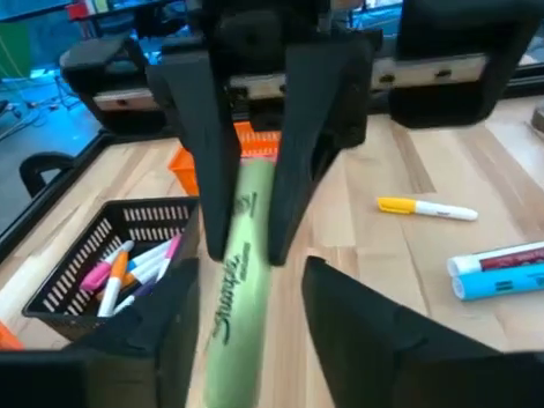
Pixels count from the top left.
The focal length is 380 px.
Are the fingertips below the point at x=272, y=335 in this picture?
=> no
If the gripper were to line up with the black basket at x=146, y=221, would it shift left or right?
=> left
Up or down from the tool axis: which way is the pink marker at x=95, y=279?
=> down
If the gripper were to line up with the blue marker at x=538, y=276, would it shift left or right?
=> right
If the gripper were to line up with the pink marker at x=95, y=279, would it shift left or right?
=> left
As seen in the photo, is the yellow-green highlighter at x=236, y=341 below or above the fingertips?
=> below
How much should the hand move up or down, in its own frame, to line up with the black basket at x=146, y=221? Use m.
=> down 0.090 m
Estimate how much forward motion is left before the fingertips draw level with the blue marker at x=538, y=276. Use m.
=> 0.138 m
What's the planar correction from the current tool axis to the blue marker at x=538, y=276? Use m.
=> right 0.218 m; down 0.079 m
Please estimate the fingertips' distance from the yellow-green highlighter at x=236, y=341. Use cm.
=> 1.9 cm
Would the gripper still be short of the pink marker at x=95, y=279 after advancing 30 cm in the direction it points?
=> no
